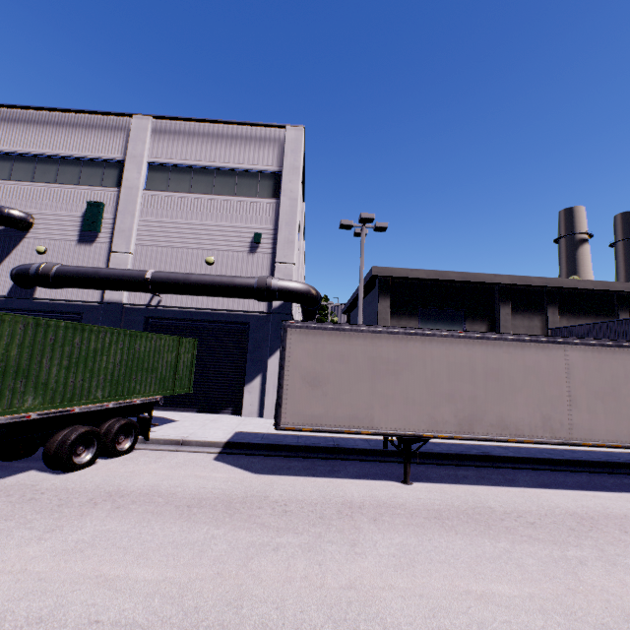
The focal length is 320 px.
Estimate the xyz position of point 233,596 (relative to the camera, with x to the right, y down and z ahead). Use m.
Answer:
(-1.03, 3.57, 4.00)

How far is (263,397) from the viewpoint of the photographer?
14.8 meters

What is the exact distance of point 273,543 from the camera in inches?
204

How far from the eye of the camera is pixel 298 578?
440 cm

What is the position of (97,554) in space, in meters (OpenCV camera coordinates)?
(-3.21, 3.54, 4.66)

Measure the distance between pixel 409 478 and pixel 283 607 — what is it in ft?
16.9

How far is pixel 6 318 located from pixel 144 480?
461cm

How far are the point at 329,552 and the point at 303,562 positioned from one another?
0.49 meters

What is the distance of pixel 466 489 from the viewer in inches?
315

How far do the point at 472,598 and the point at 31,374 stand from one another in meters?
9.26

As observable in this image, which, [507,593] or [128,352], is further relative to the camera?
[128,352]

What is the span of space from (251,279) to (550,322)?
25.2m

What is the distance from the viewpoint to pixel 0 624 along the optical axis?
3406 mm

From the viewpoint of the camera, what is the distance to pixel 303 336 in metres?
8.41

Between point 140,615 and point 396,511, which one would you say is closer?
point 140,615

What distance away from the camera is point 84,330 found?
27.1 feet

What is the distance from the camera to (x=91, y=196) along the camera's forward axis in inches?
629

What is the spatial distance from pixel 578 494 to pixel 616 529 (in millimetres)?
1888

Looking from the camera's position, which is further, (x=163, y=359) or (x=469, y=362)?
(x=163, y=359)

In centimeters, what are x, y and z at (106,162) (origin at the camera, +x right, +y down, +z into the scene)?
(-1082, -791, 1638)

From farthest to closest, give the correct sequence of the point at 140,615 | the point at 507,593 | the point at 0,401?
the point at 0,401 → the point at 507,593 → the point at 140,615

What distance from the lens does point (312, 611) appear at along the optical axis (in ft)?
12.6

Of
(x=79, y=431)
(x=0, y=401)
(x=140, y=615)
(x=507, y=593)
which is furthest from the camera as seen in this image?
(x=79, y=431)
